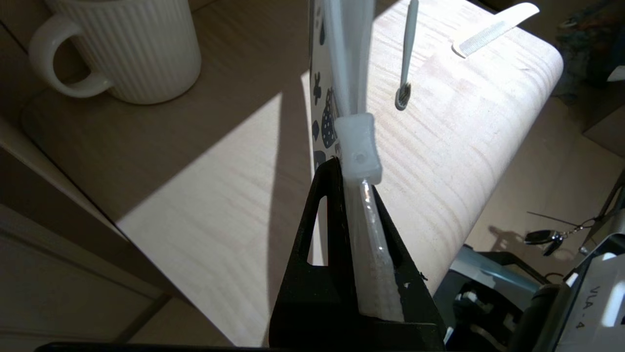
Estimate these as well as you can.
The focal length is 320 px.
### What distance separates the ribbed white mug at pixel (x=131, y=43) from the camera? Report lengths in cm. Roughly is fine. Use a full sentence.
The estimated depth of the ribbed white mug at pixel (x=131, y=43) from the camera is 22 centimetres.

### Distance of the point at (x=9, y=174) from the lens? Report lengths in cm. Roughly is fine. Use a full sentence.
The camera sees the point at (x=9, y=174) at a depth of 13 centimetres.

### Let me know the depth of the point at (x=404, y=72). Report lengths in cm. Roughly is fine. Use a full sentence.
The estimated depth of the point at (x=404, y=72) from the camera is 33 centimetres.

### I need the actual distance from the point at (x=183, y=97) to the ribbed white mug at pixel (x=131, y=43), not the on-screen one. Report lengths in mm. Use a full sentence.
Measured in 3D, the distance from the point at (x=183, y=97) to the ribbed white mug at pixel (x=131, y=43) is 68 millimetres.

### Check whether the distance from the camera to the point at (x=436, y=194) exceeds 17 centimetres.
yep

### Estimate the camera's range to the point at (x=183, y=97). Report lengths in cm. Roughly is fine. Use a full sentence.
In camera coordinates, the point at (x=183, y=97) has a depth of 29 centimetres.

